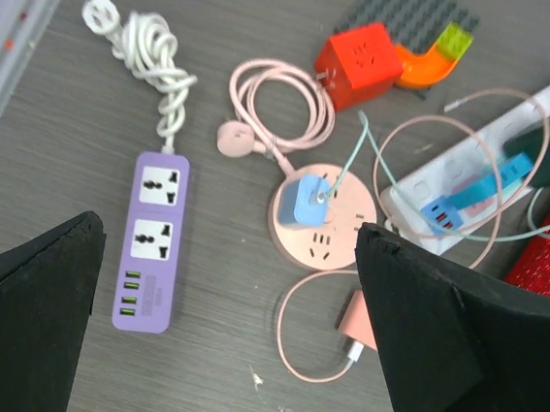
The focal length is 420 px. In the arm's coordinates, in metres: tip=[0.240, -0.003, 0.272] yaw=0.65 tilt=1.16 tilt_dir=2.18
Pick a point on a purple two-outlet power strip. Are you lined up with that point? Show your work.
Purple two-outlet power strip: at (149, 261)
Going straight down, the gripper lands at: (204, 276)
Gap right in the image ≈ -0.049 m
Gap up in the image ≈ 0.011 m
Image right, in the arm's axes = (cos(yaw), sin(yaw)) = (cos(0.65), sin(0.65)) = (0.796, 0.605)
Image up, in the arm's axes = (-sin(yaw), cos(yaw)) = (-0.605, 0.796)
Move = gap right · image right + gap up · image up = -0.049 · (0.796, 0.605) + 0.011 · (-0.605, 0.796) = (-0.046, -0.021) m
Target = tip + move = (0.240, -0.003) + (-0.046, -0.021) = (0.194, -0.024) m
Distance to move = √((-0.046)² + (-0.021)²) = 0.051 m
Lined up (within 0.02 m)? 0.051 ≥ 0.02, so no
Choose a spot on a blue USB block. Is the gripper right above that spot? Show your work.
Blue USB block: at (304, 210)
Going straight down, the gripper lands at: (204, 276)
Gap right in the image ≈ 0.078 m
Gap up in the image ≈ 0.049 m
Image right, in the arm's axes = (cos(yaw), sin(yaw)) = (cos(0.65), sin(0.65)) = (0.796, 0.605)
Image up, in the arm's axes = (-sin(yaw), cos(yaw)) = (-0.605, 0.796)
Move = gap right · image right + gap up · image up = 0.078 · (0.796, 0.605) + 0.049 · (-0.605, 0.796) = (0.032, 0.086) m
Target = tip + move = (0.240, -0.003) + (0.032, 0.086) = (0.272, 0.083) m
Distance to move = √(0.032² + 0.086²) = 0.092 m
Lined up (within 0.02 m)? 0.092 ≥ 0.02, so no
